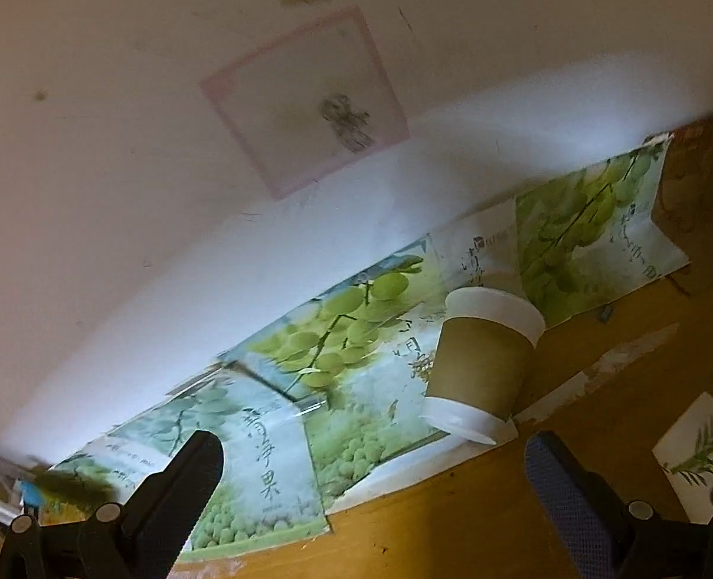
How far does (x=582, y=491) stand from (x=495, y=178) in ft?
0.564

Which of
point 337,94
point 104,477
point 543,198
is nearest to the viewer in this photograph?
point 337,94

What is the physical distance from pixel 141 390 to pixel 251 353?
97 mm

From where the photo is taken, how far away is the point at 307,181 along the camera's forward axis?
170mm

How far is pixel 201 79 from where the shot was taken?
0.399ft

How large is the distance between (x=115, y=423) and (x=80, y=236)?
0.616ft

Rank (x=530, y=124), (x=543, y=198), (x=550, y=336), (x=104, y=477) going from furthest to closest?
(x=104, y=477)
(x=550, y=336)
(x=543, y=198)
(x=530, y=124)

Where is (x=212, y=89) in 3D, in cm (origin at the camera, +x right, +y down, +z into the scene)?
(-6.0, -8.4, 12.6)

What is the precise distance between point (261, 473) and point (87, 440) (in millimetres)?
181

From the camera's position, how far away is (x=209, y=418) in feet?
0.915

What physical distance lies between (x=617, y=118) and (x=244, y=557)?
1.434 ft

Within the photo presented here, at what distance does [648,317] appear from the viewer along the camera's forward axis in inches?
8.46

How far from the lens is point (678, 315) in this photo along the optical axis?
0.665 feet

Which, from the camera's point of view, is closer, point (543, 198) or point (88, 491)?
point (543, 198)

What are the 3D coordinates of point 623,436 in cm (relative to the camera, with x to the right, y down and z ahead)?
(17.9, 9.3, 18.0)

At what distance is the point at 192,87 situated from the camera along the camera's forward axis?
0.123 m

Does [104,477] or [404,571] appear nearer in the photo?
[404,571]

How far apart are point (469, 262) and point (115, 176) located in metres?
0.216

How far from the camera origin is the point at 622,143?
189mm

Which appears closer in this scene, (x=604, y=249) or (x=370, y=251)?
(x=370, y=251)

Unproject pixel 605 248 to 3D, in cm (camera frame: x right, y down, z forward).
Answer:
(21.2, -4.2, 25.9)

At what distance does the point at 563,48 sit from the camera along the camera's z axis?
13.9 cm

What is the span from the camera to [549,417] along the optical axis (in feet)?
0.696
